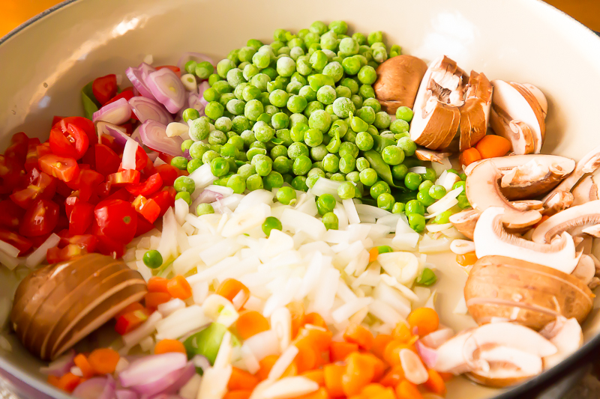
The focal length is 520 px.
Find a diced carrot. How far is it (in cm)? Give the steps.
Location: (357, 373)
Opposite edges: (349, 395), (364, 355)
Span in pixels = √((364 - 349)² + (395 - 355)²) = 43 px
True span ≈ 1.4 cm
Distance = focal length · true span / span in pixels = 520 · 1.4 / 43 = 16.9 cm
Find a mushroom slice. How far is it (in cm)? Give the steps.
Location: (529, 174)
Opposite edges: (467, 175), (572, 171)
Span in pixels = √((572 - 467)² + (175 - 171)²) = 105 px
True span ≈ 4.5 cm
Distance = focal length · true span / span in pixels = 520 · 4.5 / 105 = 22.3 cm
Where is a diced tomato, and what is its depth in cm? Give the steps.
Location: (116, 220)
Opposite edges: (100, 202), (133, 237)
Span in pixels = √((133 - 100)² + (237 - 202)²) = 48 px
True span ≈ 2.0 cm
Distance = focal length · true span / span in pixels = 520 · 2.0 / 48 = 21.7 cm
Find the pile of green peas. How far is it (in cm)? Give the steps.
Location: (307, 122)
Opposite edges: (187, 72), (444, 189)
Span in pixels = √((444 - 187)² + (189 - 72)²) = 282 px
True span ≈ 13.9 cm
Distance = focal length · true span / span in pixels = 520 · 13.9 / 282 = 25.6 cm
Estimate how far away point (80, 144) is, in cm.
23.1
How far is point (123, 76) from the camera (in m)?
0.275
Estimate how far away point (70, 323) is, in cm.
17.6
